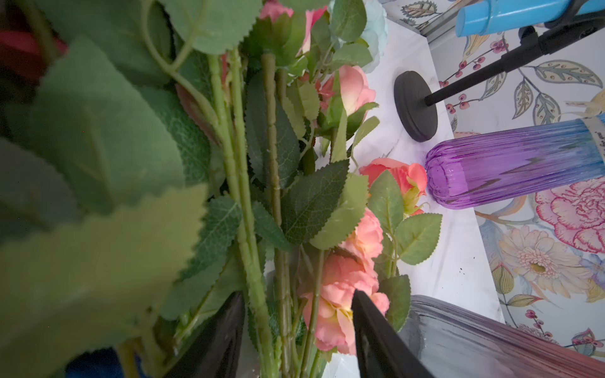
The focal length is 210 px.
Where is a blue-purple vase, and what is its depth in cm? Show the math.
Position in the image: (507, 170)
Endpoints: (506, 130), (520, 195)
Apparent span = sqrt((520 - 506)^2 + (195 - 130)^2) = 66 px
Real span ≈ 8.3 cm
Depth = focal length * real span / apparent span = 210 * 8.3 / 66 = 26.4 cm
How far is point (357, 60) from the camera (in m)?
0.19
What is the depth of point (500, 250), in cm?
48.9
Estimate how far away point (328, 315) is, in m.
0.13
